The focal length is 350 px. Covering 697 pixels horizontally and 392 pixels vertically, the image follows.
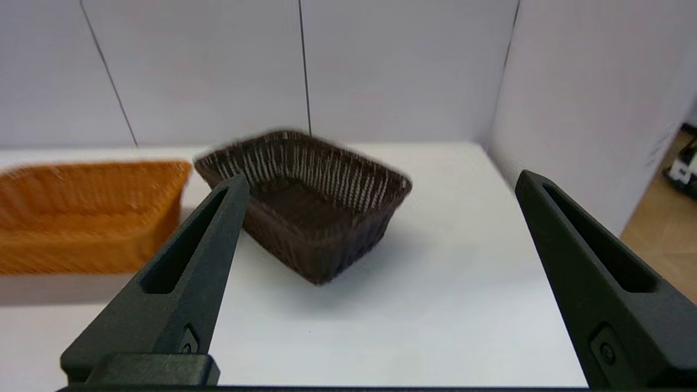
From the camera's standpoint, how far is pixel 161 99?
0.748 meters

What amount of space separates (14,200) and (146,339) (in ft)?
2.204

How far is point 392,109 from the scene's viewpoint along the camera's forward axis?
0.767 metres

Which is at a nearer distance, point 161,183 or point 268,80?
point 161,183

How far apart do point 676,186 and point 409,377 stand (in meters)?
2.485

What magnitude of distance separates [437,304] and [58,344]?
43.5 centimetres

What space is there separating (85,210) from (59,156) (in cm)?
32.4

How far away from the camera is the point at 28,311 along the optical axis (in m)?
0.430

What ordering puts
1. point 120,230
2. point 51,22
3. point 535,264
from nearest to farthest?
point 535,264, point 120,230, point 51,22

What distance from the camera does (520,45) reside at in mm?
644

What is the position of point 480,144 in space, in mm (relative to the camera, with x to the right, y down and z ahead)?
(304, -124, 816)

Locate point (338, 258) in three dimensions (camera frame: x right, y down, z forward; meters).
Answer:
(-0.013, 0.073, 0.420)

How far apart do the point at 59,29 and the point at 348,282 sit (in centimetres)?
72.7

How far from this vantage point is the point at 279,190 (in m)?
0.631

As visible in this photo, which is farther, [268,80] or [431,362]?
[268,80]

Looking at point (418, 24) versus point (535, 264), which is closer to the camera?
point (535, 264)

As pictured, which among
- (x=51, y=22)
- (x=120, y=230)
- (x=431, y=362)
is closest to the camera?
(x=431, y=362)

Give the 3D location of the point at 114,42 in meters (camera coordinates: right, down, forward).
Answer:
(-0.457, -0.301, 0.677)

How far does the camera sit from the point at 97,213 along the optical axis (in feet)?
1.904

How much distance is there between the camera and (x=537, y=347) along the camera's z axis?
374 millimetres

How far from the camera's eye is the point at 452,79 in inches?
28.60

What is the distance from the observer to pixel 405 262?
48.9 centimetres

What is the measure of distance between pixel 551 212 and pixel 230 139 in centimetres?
79.3
